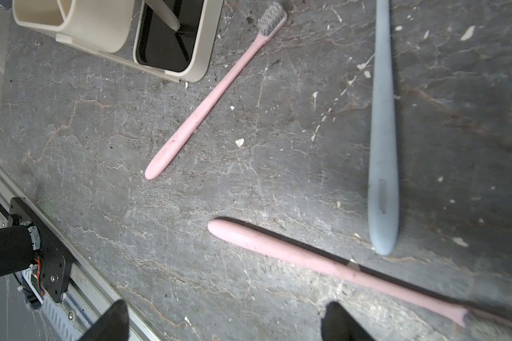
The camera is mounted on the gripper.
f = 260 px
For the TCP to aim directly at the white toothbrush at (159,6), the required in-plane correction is 2 inches left and 4 inches up.
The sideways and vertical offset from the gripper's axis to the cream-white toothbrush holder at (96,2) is 3 inches left and 4 inches up.
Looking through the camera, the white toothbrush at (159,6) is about 8 inches away.
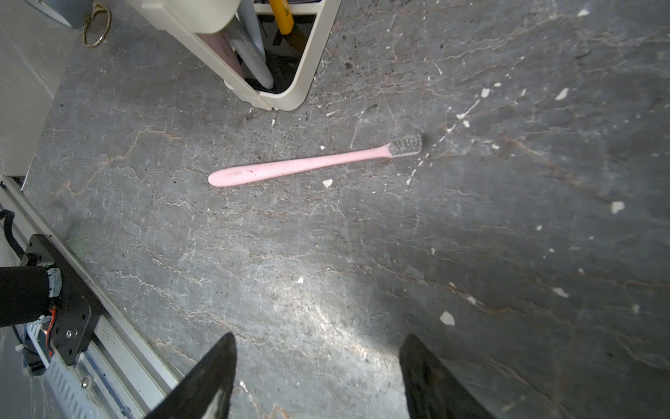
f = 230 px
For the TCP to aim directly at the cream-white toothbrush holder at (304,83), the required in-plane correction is 1 inch left and 3 inches up.
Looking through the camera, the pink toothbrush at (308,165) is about 7 inches away.
